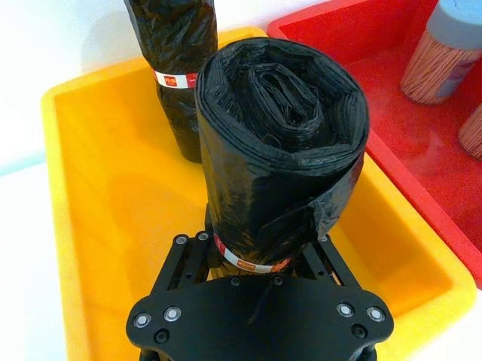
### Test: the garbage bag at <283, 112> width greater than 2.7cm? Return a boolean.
true

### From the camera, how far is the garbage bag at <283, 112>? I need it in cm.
8.5

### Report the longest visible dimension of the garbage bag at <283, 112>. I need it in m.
0.073

